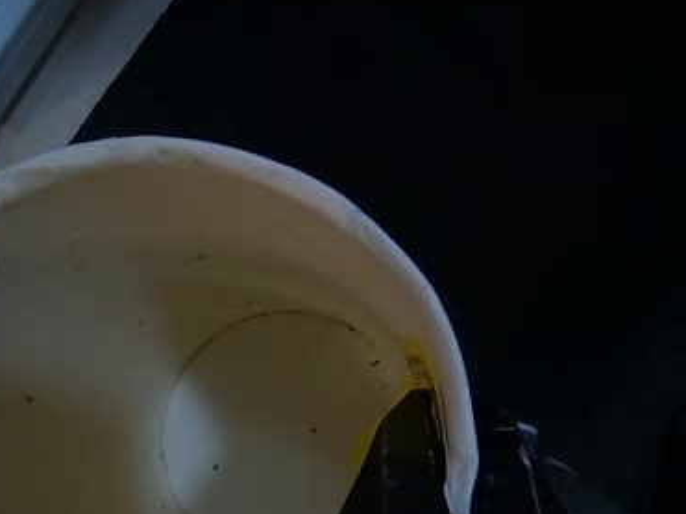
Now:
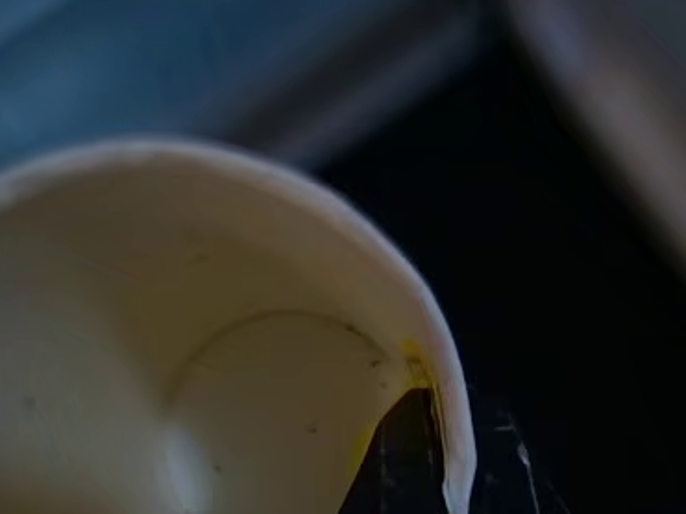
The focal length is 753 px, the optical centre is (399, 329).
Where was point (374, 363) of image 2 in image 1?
moved
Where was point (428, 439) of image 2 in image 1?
on the gripper
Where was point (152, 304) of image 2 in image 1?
moved
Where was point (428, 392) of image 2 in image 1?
on the gripper
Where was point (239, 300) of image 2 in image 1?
moved
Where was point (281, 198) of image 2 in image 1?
on the gripper
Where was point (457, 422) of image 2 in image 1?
on the gripper
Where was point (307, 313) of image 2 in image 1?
moved
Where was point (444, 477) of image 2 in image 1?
on the gripper
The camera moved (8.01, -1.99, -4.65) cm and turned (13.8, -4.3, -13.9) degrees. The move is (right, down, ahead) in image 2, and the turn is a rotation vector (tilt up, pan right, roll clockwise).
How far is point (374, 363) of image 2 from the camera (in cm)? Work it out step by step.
Match in image 1: it moved, so can't triangulate
Depth by eye ≈ 13.2 cm
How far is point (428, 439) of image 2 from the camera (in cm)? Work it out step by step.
Match in image 1: it moves with the camera, so can't triangulate
Depth by eye ≈ 8.4 cm
